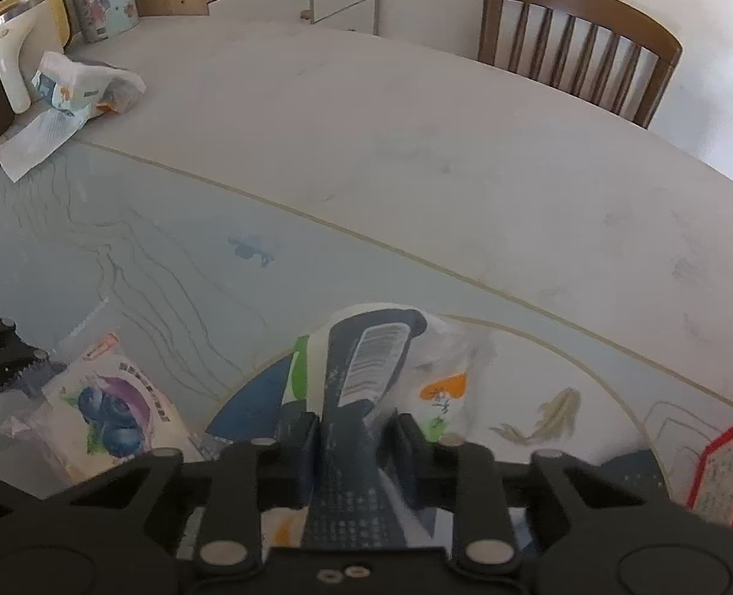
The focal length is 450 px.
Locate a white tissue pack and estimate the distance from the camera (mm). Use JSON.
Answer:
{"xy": [369, 370], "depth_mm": 121}

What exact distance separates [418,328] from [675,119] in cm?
112.6

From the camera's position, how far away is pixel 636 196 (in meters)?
0.317

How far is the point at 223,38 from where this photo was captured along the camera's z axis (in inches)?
18.94

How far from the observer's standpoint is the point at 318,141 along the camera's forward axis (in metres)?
0.334

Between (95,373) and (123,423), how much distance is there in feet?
0.084

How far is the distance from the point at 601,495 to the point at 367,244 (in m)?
0.216

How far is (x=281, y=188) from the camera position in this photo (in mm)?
299

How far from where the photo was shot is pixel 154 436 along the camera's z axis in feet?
0.507

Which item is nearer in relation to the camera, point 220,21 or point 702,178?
point 702,178

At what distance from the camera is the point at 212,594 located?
46mm

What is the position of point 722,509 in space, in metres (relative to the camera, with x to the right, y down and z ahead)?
(0.167, 0.096, 0.143)

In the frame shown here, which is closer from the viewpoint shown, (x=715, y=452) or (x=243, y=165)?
(x=715, y=452)

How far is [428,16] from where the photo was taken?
0.990m

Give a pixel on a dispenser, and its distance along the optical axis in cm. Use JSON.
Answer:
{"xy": [14, 55], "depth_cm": 33.0}

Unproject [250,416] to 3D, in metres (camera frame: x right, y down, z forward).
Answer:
(-0.054, 0.055, 0.201)

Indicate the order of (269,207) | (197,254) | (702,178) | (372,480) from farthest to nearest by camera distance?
(702,178)
(269,207)
(197,254)
(372,480)

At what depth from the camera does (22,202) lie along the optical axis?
295mm

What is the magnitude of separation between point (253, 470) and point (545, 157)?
1.115 ft
